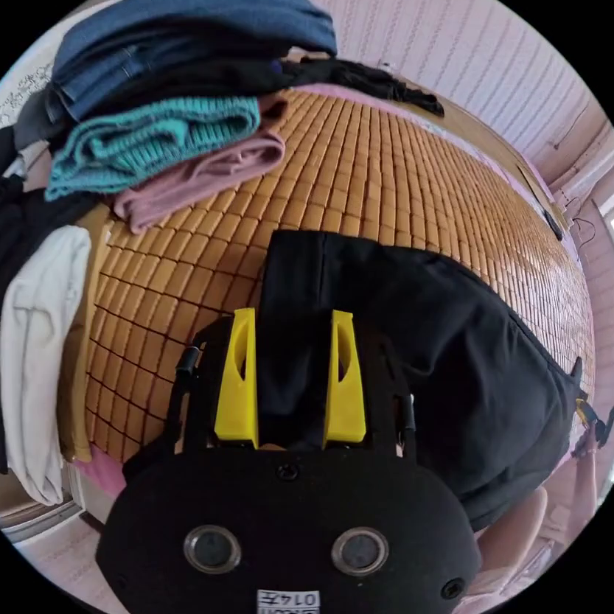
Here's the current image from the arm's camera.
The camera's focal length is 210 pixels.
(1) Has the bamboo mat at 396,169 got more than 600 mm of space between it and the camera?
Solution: no
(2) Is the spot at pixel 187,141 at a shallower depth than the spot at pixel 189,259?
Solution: yes
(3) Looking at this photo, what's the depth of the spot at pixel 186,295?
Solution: 185 mm
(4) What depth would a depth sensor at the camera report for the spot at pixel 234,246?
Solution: 210 mm
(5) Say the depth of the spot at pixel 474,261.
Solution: 261 mm
